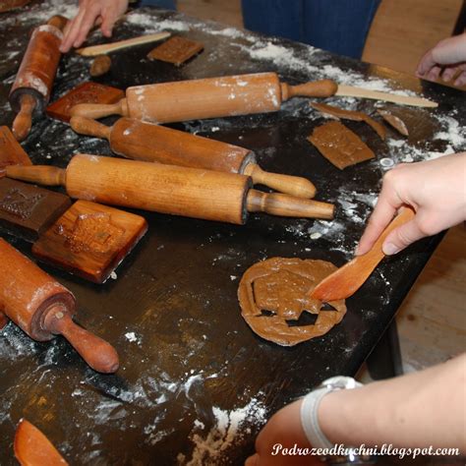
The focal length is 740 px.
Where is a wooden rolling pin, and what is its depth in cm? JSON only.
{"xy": [170, 189], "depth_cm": 89.8}
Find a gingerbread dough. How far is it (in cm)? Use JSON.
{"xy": [286, 299], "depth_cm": 82.6}
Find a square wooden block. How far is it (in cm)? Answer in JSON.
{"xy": [90, 240], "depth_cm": 88.3}
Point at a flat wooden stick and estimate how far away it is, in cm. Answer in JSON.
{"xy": [384, 96], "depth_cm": 108.0}
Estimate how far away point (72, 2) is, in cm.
146.2
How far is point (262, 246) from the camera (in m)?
0.895
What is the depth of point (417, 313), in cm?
131.4
